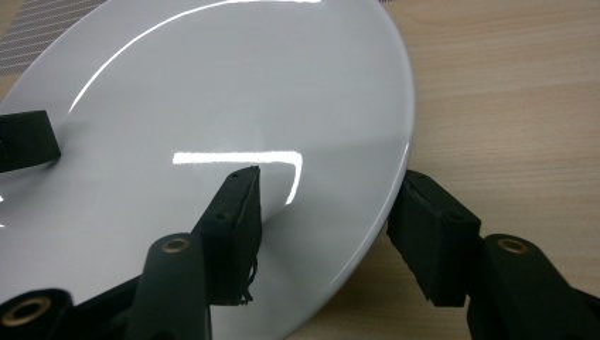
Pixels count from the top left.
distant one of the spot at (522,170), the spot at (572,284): spot at (522,170)
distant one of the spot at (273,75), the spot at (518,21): spot at (518,21)
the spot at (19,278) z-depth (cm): 11.5
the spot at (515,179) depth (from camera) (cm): 13.4
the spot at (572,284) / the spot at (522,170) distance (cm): 4.7
